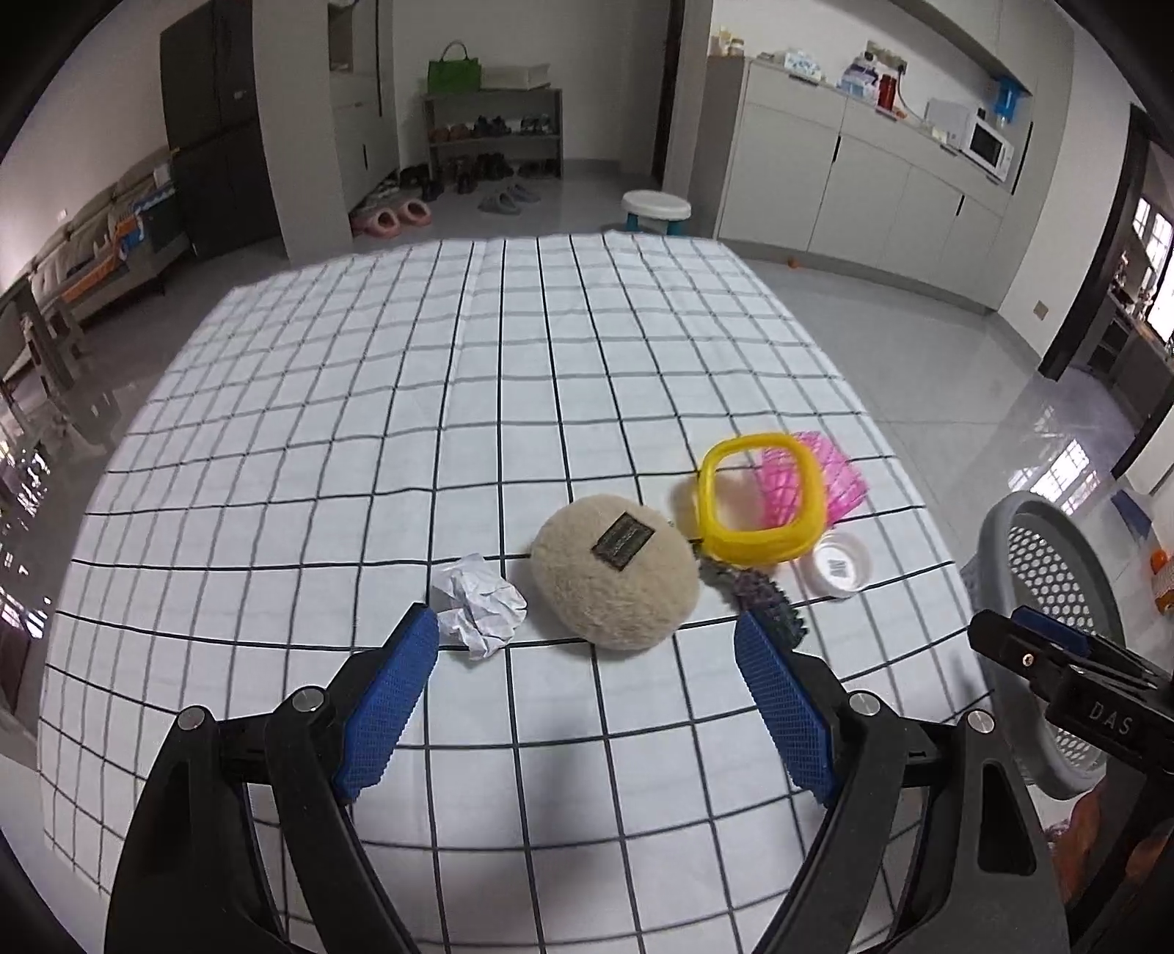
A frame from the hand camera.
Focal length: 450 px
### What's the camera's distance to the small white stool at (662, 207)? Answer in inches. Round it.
52 inches

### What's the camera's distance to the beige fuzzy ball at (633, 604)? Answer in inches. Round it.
7 inches

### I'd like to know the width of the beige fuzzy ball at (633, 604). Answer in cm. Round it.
7 centimeters

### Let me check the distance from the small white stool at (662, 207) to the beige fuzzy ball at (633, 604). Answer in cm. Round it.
157 centimeters

